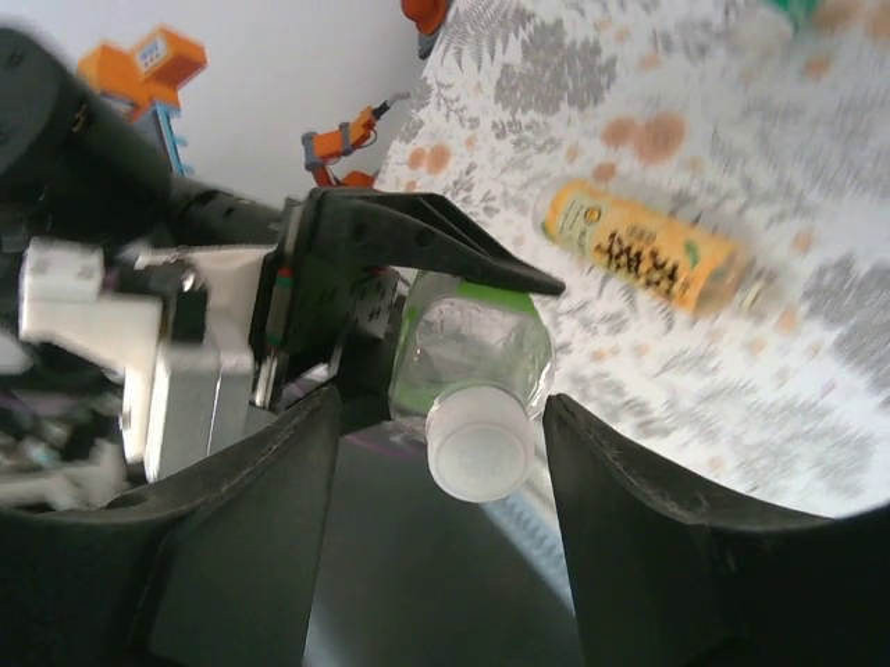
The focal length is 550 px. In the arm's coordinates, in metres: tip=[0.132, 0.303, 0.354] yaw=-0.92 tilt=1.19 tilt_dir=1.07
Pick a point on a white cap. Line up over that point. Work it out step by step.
White cap: pixel (480, 434)
Where the gripper would land: (484, 402)
Offset right in the image ≈ 0.002 m
Offset up in the image ≈ -0.009 m
Image right, in the arm's axes = (cos(yaw), sin(yaw)) = (cos(-0.92), sin(-0.92)) = (0.606, -0.796)
Image up, in the arm's axes = (-sin(yaw), cos(yaw)) = (0.796, 0.606)
Move = offset right × image right + offset up × image up = 0.002 × (0.606, -0.796) + (-0.009) × (0.796, 0.606) = (-0.006, -0.007) m
Goal = tip + move = (0.132, 0.303) + (-0.006, -0.007) = (0.126, 0.296) m
Length of the move = √((-0.006)² + (-0.007)²) = 0.009 m
Lined up before moving (within 0.02 m)? 0.009 < 0.02, so yes
